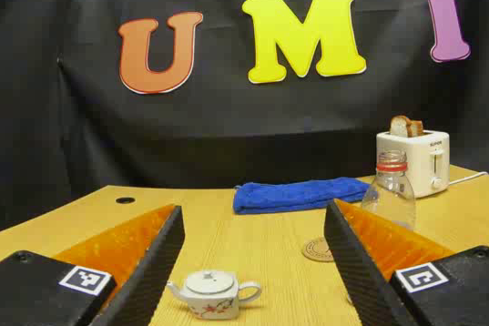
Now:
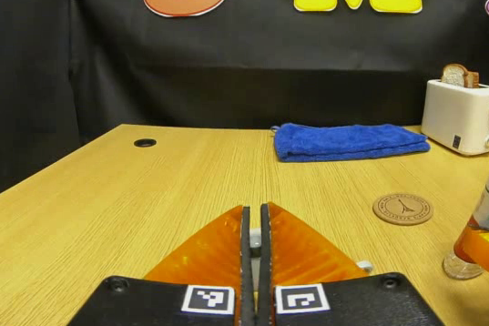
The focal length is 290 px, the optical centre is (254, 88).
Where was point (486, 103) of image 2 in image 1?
[426, 149]
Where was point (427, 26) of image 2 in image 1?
[373, 84]
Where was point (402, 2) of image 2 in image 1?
[347, 64]
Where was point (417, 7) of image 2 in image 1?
[361, 67]
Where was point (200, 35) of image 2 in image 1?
[170, 109]
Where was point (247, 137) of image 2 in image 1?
[213, 195]
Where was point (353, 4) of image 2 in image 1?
[301, 72]
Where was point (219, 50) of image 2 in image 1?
[186, 121]
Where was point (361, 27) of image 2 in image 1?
[310, 93]
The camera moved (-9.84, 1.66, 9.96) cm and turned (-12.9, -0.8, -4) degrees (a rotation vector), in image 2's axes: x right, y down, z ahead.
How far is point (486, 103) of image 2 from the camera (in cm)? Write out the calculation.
In image 1: (426, 149)
Lens distortion: too large to triangulate
Depth ≈ 43.9 cm
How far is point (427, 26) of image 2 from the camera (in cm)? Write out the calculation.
In image 1: (373, 84)
Lens distortion: too large to triangulate
Depth ≈ 64.0 cm
